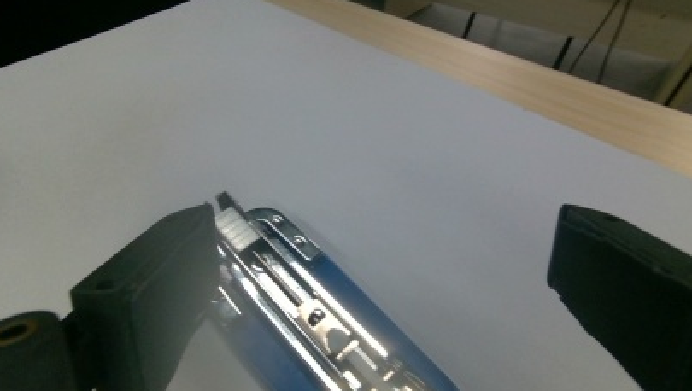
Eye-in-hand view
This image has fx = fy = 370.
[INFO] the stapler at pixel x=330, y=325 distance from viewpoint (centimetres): 13.2
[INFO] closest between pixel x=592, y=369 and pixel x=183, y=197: pixel x=592, y=369
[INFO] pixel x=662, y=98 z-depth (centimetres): 109.8
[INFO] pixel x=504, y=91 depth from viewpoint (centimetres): 30.9
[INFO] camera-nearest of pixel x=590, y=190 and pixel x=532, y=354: pixel x=532, y=354
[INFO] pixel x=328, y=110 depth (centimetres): 27.1
